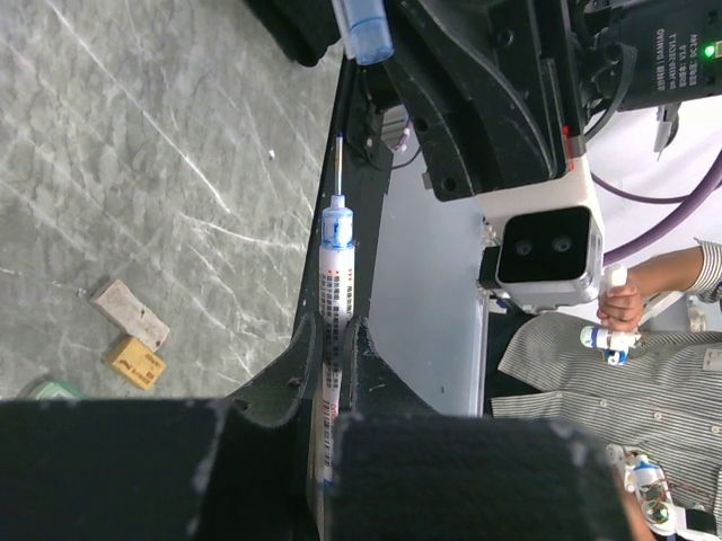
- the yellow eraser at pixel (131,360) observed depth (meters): 0.289
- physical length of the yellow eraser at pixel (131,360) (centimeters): 3.4
